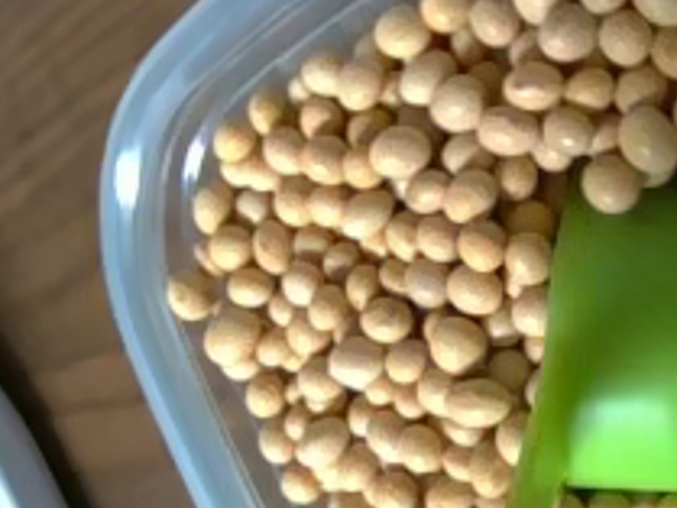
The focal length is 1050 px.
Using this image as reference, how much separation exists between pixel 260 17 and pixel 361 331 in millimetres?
45

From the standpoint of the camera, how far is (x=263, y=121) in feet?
0.476

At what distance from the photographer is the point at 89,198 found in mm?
278

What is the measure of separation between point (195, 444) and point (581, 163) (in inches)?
2.81

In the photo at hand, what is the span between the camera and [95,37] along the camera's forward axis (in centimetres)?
26.1

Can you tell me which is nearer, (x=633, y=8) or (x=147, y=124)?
(x=633, y=8)

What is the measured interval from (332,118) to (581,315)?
45 millimetres

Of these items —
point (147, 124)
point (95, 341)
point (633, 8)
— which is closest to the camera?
point (633, 8)

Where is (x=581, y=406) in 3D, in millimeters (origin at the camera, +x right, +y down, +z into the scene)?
(27, 17, 113)

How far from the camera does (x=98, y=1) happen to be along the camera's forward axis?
257 millimetres

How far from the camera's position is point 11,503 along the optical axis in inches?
11.90

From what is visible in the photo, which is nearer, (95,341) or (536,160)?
(536,160)

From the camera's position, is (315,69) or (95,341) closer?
(315,69)

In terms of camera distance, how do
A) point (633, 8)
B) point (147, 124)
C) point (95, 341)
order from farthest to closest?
point (95, 341), point (147, 124), point (633, 8)

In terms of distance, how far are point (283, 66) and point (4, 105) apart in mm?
170

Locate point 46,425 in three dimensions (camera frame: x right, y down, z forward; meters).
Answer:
(-0.084, 0.051, 0.319)

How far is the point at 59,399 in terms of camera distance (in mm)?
312

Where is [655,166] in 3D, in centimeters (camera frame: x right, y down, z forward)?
(3.8, -1.0, 12.1)

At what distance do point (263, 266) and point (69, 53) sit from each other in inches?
5.40

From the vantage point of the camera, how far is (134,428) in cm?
29.3

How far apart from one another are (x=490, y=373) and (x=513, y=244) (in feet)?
0.062

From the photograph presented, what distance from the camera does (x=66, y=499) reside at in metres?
0.324

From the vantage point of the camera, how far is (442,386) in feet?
0.470
